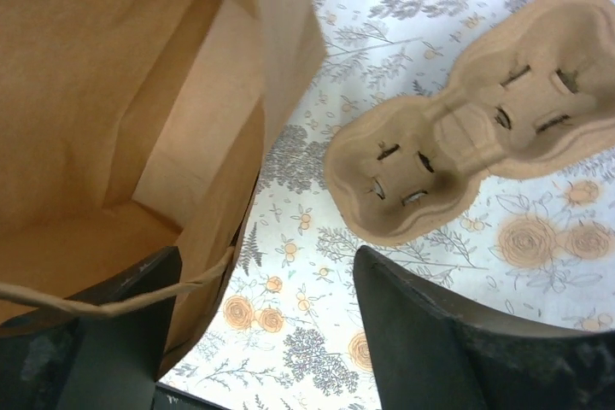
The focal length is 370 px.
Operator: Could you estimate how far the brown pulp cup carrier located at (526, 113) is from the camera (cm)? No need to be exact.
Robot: 28
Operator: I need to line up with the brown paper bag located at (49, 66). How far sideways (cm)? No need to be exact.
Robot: left 16
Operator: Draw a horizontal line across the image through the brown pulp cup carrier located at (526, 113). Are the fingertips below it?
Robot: yes
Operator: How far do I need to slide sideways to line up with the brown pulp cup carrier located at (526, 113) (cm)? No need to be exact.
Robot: right 20
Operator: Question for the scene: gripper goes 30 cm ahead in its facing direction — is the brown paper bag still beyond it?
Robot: no
